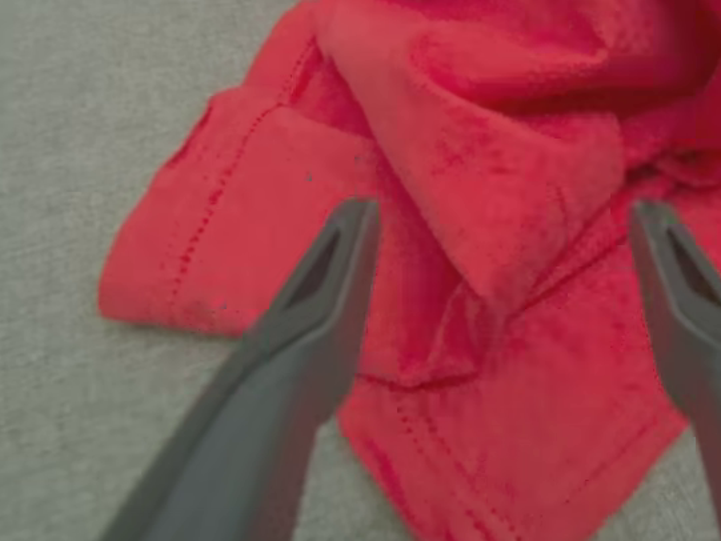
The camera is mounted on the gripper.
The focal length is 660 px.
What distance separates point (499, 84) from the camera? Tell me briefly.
12.8 cm or so.
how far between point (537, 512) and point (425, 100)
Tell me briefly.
Best guess: 8.4 cm.
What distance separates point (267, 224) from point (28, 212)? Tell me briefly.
approx 7.1 cm
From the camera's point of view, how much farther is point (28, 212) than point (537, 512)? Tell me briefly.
By about 5.8 cm.
